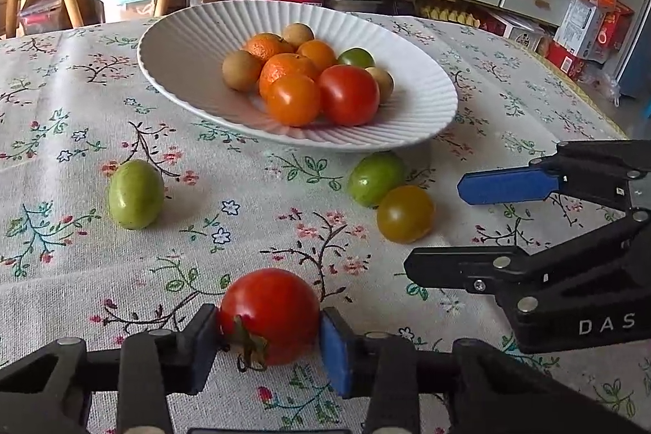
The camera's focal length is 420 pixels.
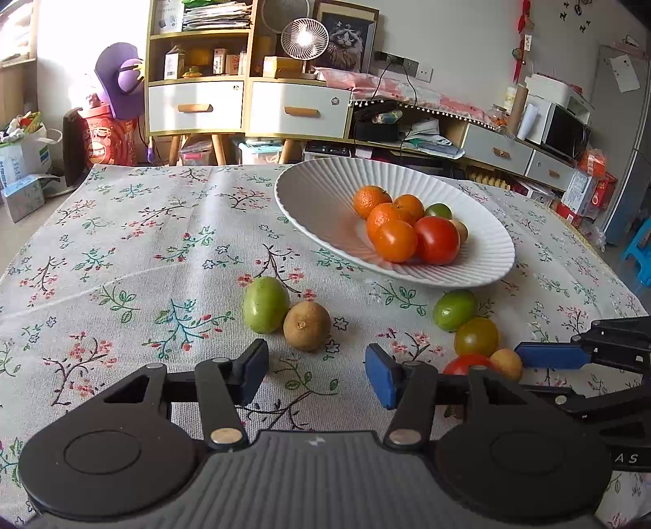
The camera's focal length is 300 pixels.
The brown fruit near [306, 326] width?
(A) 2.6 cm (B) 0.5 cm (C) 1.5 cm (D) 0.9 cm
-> (A)
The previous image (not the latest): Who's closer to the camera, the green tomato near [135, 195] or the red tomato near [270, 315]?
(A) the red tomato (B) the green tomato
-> (A)
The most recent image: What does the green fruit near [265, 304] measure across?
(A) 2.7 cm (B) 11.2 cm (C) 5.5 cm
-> (A)
